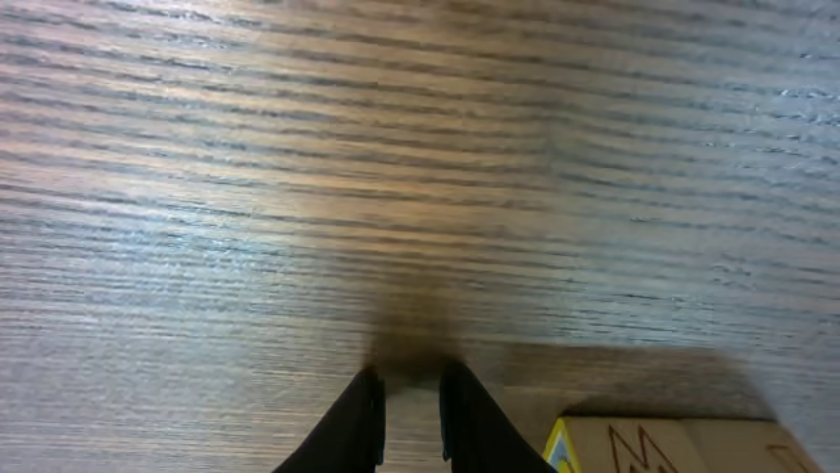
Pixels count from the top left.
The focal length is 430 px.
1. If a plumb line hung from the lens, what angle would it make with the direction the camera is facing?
31°
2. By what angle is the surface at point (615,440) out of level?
88°
